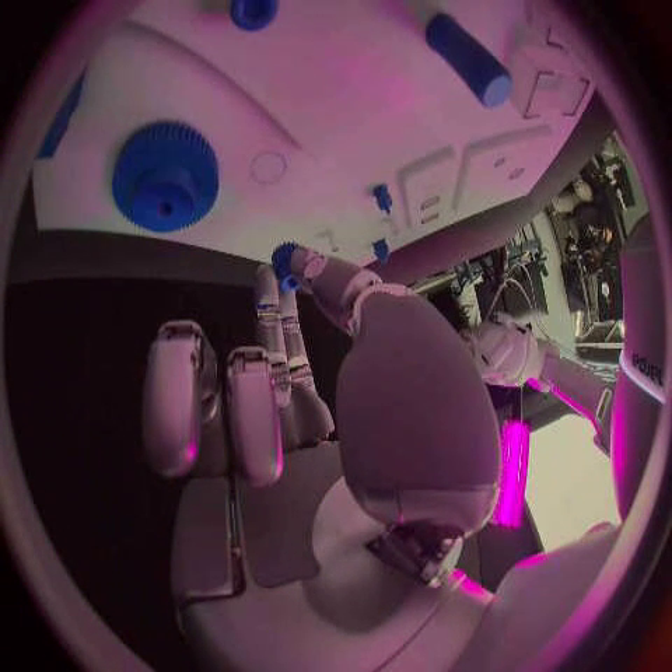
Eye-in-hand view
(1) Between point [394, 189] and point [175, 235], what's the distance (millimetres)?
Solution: 193 mm
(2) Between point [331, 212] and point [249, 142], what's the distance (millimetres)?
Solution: 99 mm
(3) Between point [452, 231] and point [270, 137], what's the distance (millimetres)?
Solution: 353 mm
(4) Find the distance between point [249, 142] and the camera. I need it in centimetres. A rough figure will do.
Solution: 8 cm
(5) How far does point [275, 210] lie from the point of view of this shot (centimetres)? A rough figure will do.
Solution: 14 cm
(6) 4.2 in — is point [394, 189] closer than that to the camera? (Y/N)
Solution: N
